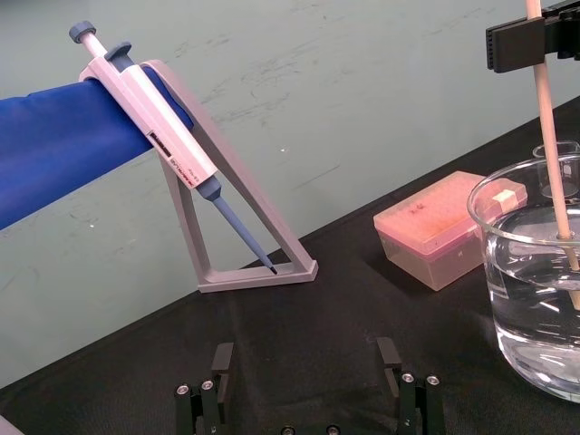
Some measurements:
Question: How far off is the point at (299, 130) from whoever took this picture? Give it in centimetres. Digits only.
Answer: 70.7

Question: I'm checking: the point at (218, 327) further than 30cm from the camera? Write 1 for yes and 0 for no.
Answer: 1

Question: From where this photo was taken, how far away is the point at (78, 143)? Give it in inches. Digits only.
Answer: 10.0

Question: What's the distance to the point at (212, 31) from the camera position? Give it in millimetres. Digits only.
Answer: 590

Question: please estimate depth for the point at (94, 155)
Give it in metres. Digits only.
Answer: 0.261

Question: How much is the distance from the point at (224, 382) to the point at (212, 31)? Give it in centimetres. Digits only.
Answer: 58.9

